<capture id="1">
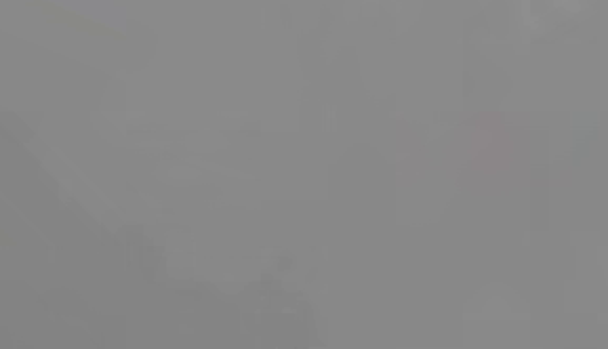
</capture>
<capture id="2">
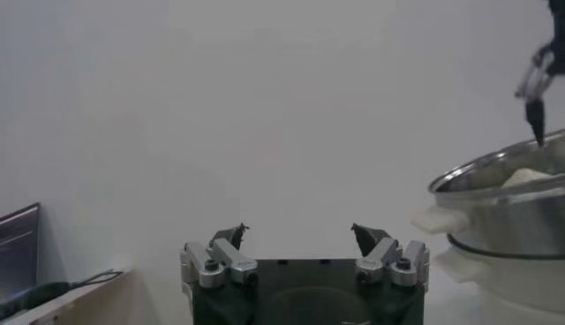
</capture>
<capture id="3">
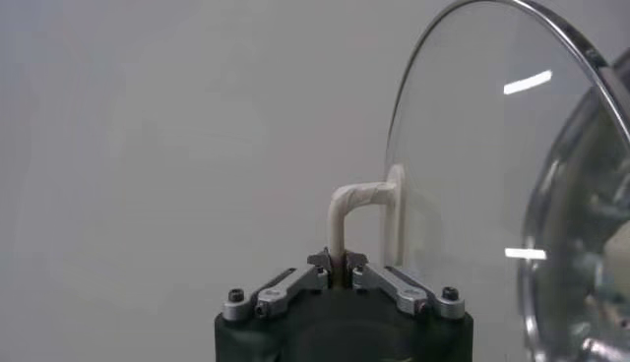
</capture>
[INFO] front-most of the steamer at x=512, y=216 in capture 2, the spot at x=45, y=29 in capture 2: The steamer at x=512, y=216 in capture 2
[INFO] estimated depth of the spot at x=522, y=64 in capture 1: 709 millimeters
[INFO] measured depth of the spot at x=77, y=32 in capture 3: 641 millimeters
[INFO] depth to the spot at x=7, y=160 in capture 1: 739 millimeters
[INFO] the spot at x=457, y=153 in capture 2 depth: 673 millimeters
